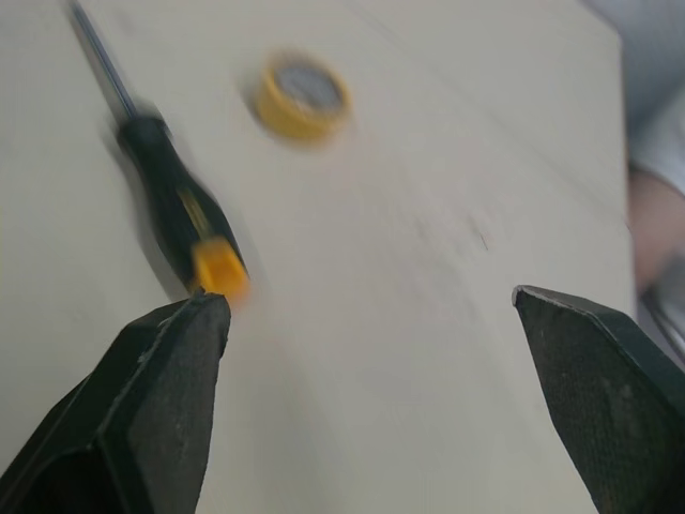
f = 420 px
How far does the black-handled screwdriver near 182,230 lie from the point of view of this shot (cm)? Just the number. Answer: 15.8
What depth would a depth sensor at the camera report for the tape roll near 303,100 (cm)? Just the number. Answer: 21.5
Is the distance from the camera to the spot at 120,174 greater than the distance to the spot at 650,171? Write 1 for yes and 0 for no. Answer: 0
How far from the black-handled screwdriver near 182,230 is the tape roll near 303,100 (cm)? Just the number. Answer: 9.9
